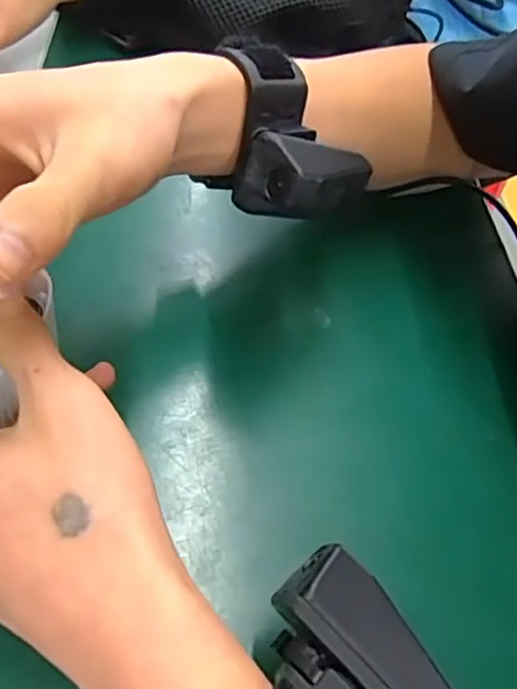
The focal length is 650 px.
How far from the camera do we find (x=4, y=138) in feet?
0.64

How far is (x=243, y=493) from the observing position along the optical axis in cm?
28.3

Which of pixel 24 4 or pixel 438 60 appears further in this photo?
pixel 24 4

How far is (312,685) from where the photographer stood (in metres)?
0.20

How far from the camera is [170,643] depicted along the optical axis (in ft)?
0.58

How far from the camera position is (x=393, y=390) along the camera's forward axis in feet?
1.07

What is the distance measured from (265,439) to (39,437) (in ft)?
0.41

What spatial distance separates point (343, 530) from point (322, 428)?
1.80 inches

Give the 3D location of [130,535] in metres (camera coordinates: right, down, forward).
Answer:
(-0.038, 0.054, 0.188)

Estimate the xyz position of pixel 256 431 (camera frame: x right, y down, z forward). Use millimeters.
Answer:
(-4, 38, 300)

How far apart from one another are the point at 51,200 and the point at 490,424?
0.758ft

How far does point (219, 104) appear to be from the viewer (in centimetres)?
25.9

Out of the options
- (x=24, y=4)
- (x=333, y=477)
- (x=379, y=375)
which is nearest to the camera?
(x=333, y=477)

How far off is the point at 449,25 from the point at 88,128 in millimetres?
498

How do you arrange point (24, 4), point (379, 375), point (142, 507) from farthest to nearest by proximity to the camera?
1. point (24, 4)
2. point (379, 375)
3. point (142, 507)

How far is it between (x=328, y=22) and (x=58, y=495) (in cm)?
38.9

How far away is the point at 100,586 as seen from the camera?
18.1cm

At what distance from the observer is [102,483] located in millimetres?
193

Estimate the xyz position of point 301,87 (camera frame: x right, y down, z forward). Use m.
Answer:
(0.017, -0.116, 0.288)

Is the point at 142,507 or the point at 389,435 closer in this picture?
the point at 142,507

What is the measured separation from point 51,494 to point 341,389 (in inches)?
6.64

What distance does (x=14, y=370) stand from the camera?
0.665 feet
